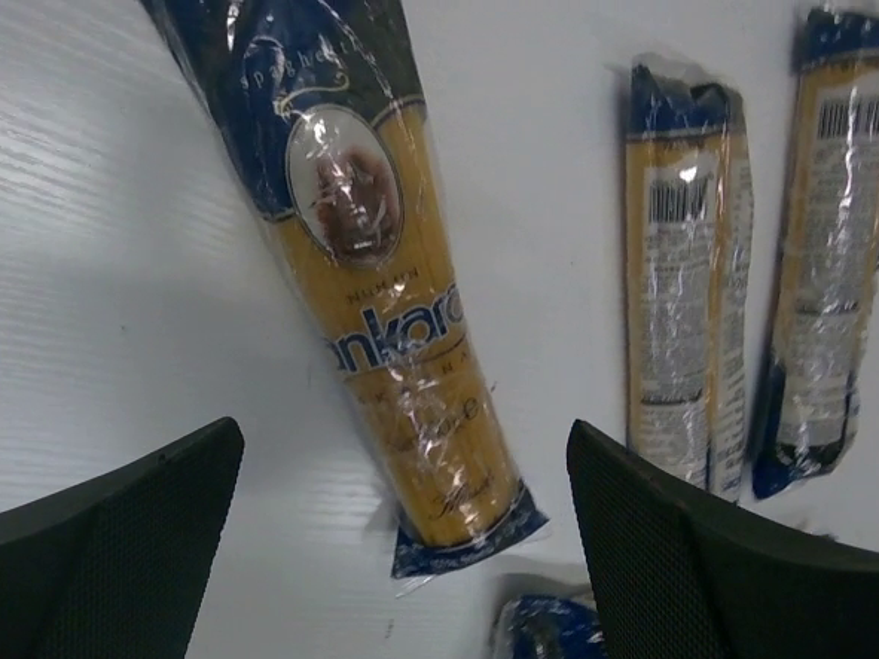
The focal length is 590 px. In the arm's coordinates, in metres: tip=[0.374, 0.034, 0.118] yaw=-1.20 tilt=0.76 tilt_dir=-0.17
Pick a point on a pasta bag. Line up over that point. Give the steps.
Pasta bag: at (845, 118)
Going straight down, the gripper lands at: (298, 343)
Gap right in the picture ≈ 0.290 m
Gap up in the picture ≈ 0.104 m
Picture right, in the arm's axes = (cos(yaw), sin(yaw)) = (cos(-1.20), sin(-1.20)) = (0.362, -0.932)
Picture up, in the arm's axes = (-sin(yaw), cos(yaw)) = (0.932, 0.362)
Move = gap right · picture right + gap up · picture up = 0.290 · (0.362, -0.932) + 0.104 · (0.932, 0.362) = (0.202, -0.233) m
New position = tip + move = (0.374, 0.034) + (0.202, -0.233) = (0.576, -0.199) m
Distance to move = √(0.202² + (-0.233)²) = 0.308 m
Lined up before moving (within 0.02 m)? 0.308 ≥ 0.02, so no
